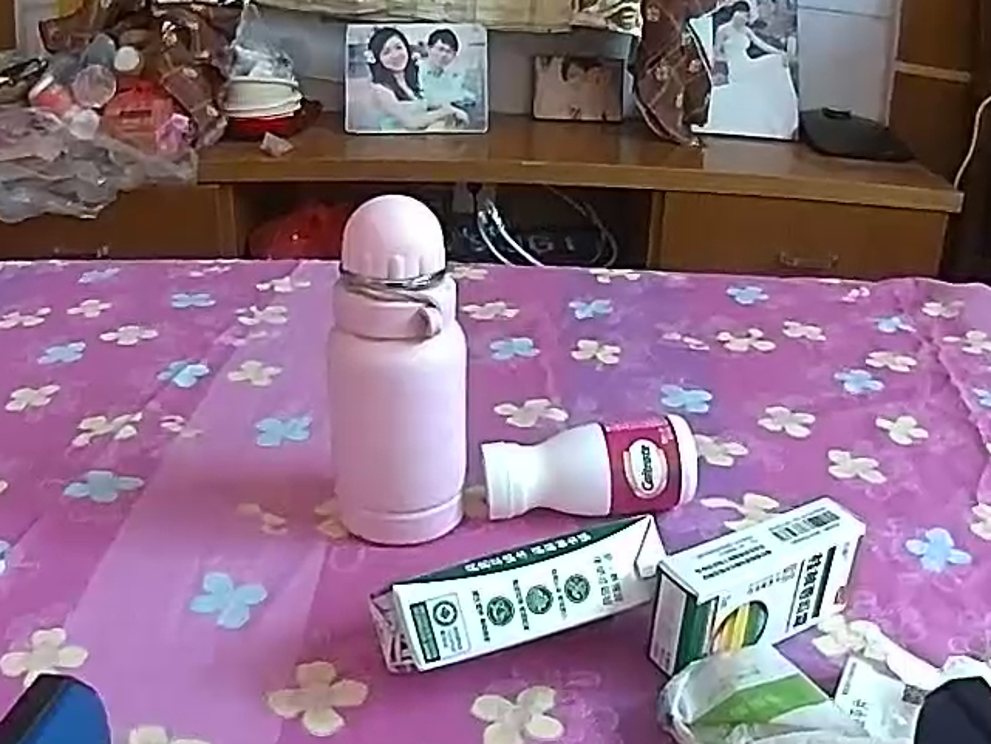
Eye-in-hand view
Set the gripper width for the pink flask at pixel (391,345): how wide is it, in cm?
6.5 cm
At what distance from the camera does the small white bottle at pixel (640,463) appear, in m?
0.475 m
